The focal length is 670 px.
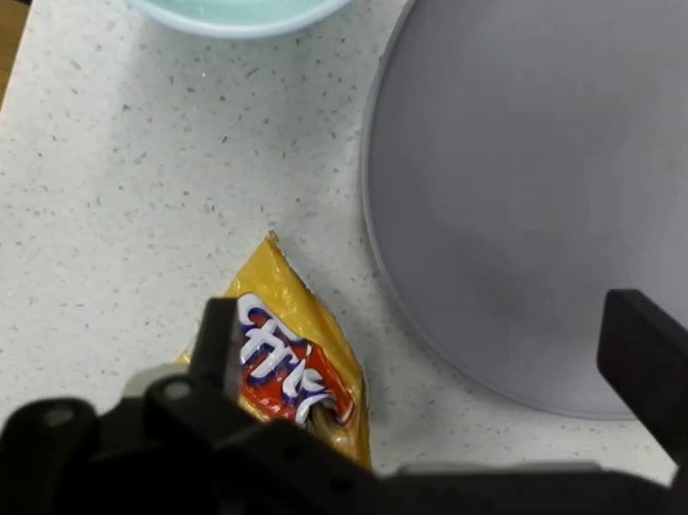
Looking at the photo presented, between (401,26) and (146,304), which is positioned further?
(146,304)

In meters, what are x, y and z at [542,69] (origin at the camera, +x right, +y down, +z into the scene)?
(0.081, -0.078, 0.284)

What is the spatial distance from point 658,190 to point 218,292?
0.20 meters

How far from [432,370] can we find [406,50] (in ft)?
0.52

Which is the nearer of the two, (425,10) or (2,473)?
(2,473)

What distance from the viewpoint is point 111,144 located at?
28.1 cm

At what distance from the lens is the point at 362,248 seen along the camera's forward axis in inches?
12.29

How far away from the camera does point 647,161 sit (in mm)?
305

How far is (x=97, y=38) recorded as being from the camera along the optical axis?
0.864 ft

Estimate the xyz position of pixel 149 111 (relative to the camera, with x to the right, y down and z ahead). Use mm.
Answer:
(-82, -62, 277)

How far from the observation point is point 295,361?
298 millimetres

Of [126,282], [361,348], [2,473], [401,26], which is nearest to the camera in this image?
[2,473]

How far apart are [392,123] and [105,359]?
17.8cm

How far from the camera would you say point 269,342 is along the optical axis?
1.001 feet

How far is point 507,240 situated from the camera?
0.31 meters

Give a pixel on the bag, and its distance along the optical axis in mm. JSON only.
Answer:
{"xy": [288, 353], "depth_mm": 300}

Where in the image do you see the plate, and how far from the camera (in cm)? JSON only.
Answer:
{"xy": [574, 152], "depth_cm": 30.0}

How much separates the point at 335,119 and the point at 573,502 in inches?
8.64

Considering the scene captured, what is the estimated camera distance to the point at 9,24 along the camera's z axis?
40.81 inches
